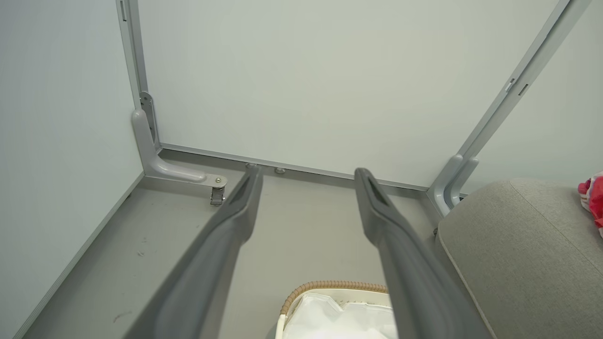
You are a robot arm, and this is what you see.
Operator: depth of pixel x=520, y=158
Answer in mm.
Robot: about 789 mm
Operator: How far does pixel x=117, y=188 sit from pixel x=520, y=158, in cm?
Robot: about 125.0 cm
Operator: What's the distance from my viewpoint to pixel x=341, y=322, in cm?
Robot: about 45.0 cm
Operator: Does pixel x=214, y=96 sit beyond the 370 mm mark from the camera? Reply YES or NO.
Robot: YES
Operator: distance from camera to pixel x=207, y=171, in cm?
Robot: about 79.4 cm
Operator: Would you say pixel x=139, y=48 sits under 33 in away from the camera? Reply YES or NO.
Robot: YES
